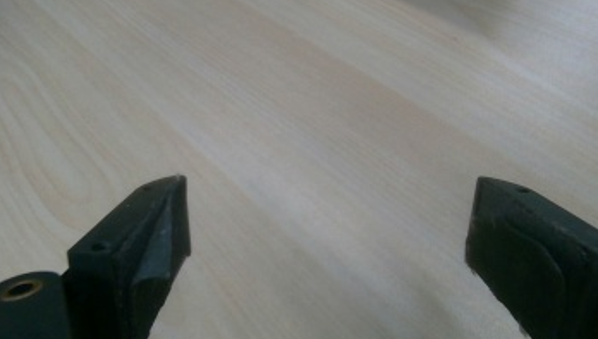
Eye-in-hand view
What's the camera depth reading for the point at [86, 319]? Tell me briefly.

Its depth is about 6.4cm.

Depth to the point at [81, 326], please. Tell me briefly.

That's 6.4cm.

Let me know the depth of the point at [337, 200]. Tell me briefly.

14.7cm, roughly.

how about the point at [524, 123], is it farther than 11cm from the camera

yes

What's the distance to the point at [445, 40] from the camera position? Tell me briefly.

I'd estimate 18.5cm.

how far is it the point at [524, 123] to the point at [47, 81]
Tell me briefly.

Straight line: 23.4cm.

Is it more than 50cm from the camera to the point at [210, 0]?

no

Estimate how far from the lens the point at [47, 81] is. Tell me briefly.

Depth: 19.6cm.

